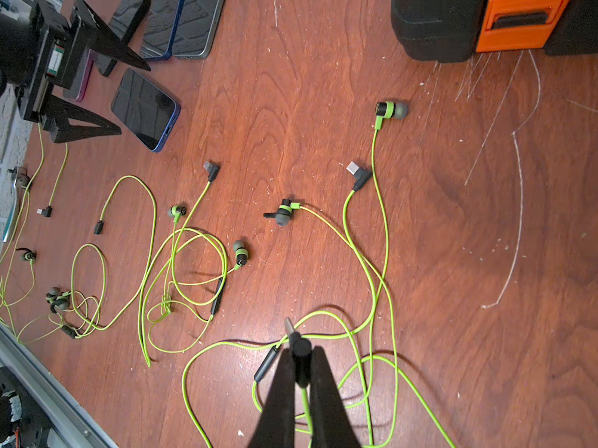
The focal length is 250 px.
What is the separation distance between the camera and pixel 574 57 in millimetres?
155

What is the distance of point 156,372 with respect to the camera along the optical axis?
296mm

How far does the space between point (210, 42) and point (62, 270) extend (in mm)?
411

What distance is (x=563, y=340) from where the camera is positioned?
0.15 metres

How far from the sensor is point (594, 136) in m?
0.15

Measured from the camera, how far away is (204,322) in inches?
10.67

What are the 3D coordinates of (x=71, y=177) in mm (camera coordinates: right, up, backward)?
(-393, 75, -443)

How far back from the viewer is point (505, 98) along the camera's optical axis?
0.557 ft

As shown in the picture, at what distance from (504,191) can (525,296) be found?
6.4cm

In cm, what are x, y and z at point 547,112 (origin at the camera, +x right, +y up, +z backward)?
(16.1, 6.8, -15.9)

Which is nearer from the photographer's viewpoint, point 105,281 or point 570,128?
point 570,128

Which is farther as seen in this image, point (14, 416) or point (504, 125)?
point (14, 416)

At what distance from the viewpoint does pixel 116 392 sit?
12.85 inches

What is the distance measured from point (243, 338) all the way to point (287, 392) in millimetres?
194

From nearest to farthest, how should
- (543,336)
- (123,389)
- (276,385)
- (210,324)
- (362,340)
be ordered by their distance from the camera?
(276,385), (543,336), (362,340), (210,324), (123,389)

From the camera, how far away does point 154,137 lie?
1.122ft

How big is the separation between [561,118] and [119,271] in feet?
1.55

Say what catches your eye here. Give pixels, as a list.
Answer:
- yellow-green wired earphone cord (307, 403)
